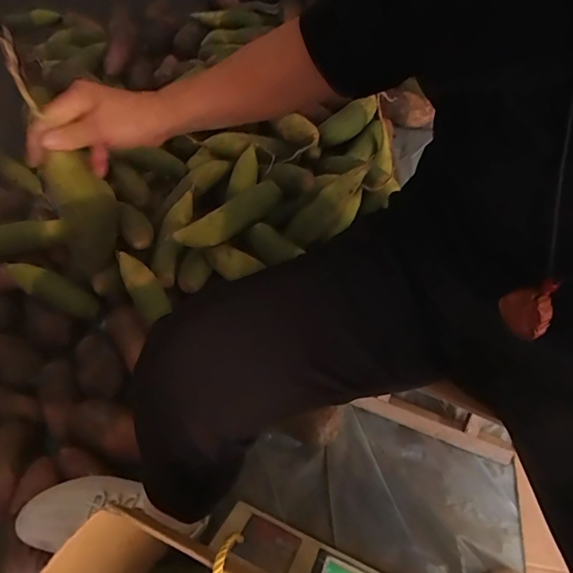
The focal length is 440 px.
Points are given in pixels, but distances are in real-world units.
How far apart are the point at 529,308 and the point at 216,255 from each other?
1.848 feet

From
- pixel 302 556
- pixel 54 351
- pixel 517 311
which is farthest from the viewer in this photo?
pixel 54 351

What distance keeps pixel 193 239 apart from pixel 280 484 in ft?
1.373

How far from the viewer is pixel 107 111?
40.8cm

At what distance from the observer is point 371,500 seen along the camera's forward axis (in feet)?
2.143

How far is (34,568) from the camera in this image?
58.5 centimetres

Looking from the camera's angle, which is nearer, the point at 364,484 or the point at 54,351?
the point at 364,484

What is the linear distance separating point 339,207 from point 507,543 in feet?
1.879

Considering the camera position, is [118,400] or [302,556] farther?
[118,400]

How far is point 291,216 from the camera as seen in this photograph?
0.814 metres

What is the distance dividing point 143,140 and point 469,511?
660 mm

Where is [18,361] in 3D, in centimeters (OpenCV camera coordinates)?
(-46.4, 13.0, 75.8)

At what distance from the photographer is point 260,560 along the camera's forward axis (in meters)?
0.569

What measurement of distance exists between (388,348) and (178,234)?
1.454 feet

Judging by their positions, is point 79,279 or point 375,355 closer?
point 375,355

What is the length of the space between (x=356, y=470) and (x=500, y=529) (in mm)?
216

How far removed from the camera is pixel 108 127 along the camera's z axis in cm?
40.8

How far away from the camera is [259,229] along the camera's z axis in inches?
30.82

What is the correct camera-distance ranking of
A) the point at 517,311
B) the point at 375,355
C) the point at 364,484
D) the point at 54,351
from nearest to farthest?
the point at 517,311 < the point at 375,355 < the point at 364,484 < the point at 54,351

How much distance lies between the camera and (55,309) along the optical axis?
756 mm

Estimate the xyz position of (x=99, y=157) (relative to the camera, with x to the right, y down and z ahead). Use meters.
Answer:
(-0.195, -0.135, 0.458)

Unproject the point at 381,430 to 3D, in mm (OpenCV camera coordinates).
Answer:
(152, 230, 701)

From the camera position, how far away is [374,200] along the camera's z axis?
0.875m
